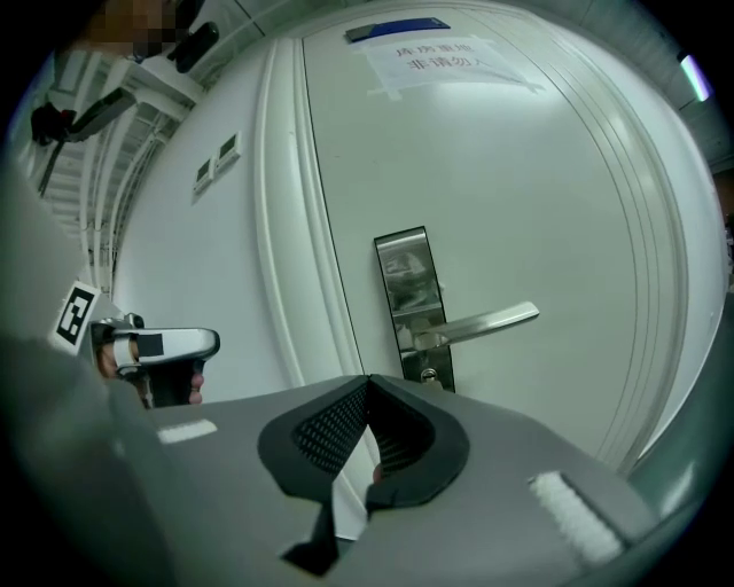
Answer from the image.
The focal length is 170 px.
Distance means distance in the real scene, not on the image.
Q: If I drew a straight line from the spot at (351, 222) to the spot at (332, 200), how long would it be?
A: 1.9 inches
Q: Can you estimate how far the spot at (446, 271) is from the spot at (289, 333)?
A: 9.3 inches
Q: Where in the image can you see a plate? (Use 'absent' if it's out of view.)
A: (407, 287)
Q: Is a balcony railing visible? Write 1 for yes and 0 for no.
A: 0
